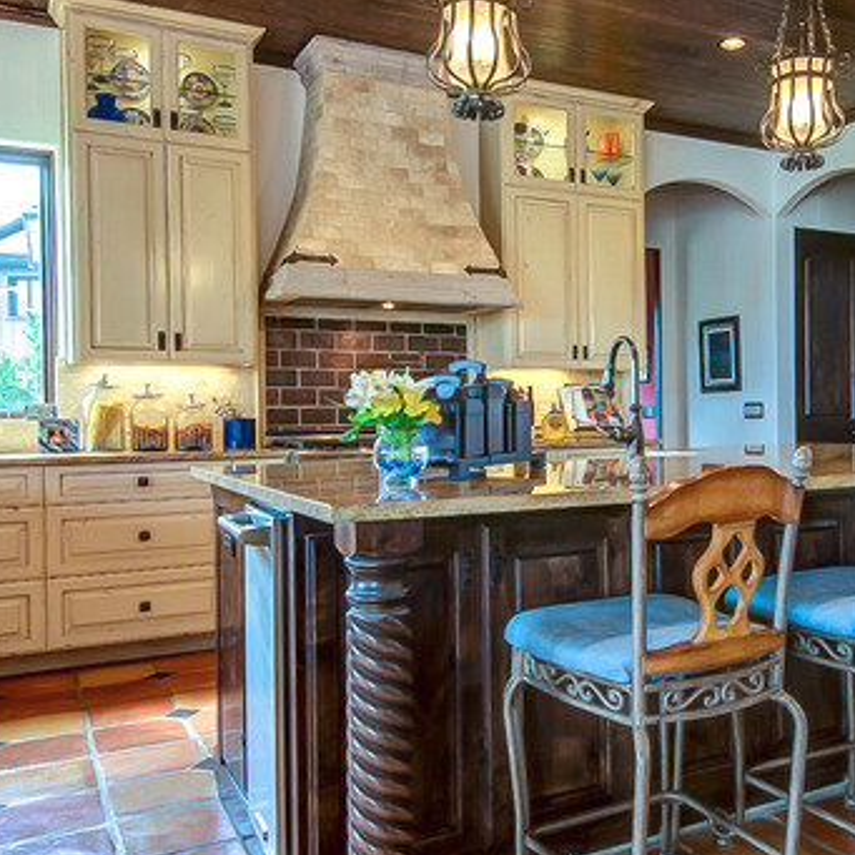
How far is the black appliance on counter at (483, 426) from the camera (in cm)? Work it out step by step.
Edge pixels: (466, 360), (466, 477)
Real span: about 29.0 cm
Span in pixels = 477 - 360 = 117 px
Focal length: about 920 px
Depth = focal length * real span / span in pixels = 920 * 29.0 / 117 = 228.0 cm
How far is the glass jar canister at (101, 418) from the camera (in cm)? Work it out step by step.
Edge pixels: (102, 374), (102, 452)
Real span: about 37.1 cm
Span in pixels = 452 - 374 = 78 px
Depth = focal length * real span / span in pixels = 920 * 37.1 / 78 = 437.6 cm
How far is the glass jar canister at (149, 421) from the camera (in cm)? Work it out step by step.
Edge pixels: (147, 383), (149, 452)
Real span: about 33.9 cm
Span in pixels = sqrt((149 - 147)^2 + (452 - 383)^2) = 69 px
Depth = focal length * real span / span in pixels = 920 * 33.9 / 69 = 452.0 cm
